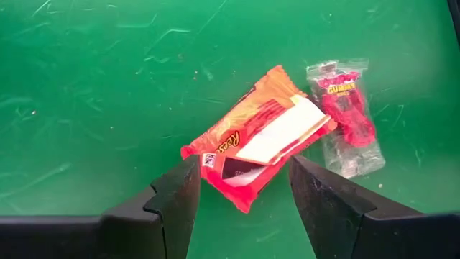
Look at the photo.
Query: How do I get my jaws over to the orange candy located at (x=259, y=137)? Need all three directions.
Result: Right by 0.7 cm; up by 0.4 cm; forward by 2.8 cm.
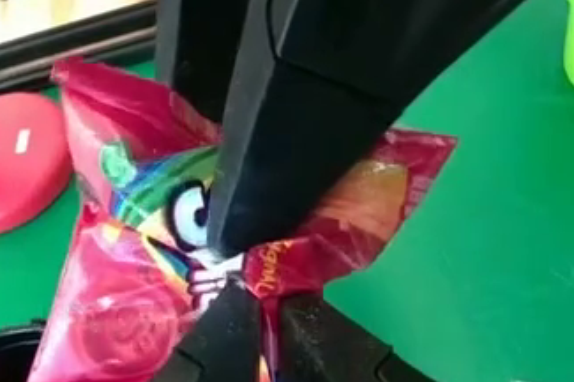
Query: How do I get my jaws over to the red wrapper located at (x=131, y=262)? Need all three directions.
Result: Left by 2.7 cm; up by 0.4 cm; forward by 1.0 cm.
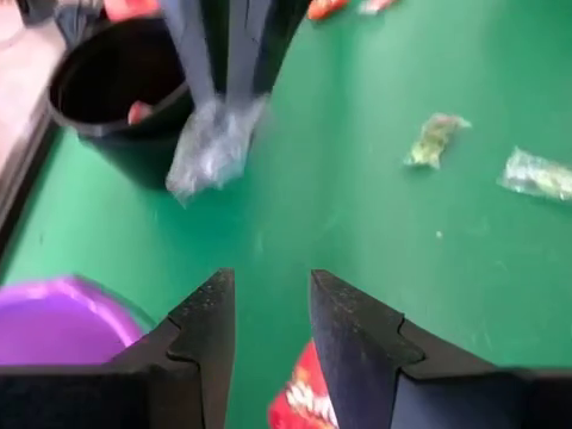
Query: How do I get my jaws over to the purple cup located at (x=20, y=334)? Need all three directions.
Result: Left by 14.2 cm; down by 9.0 cm; forward by 9.7 cm.
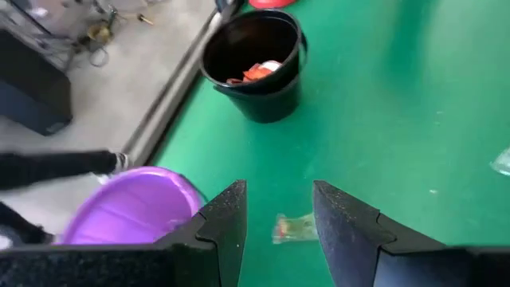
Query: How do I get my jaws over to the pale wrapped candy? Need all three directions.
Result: Right by 3.7 cm; down by 15.6 cm; forward by 17.8 cm.
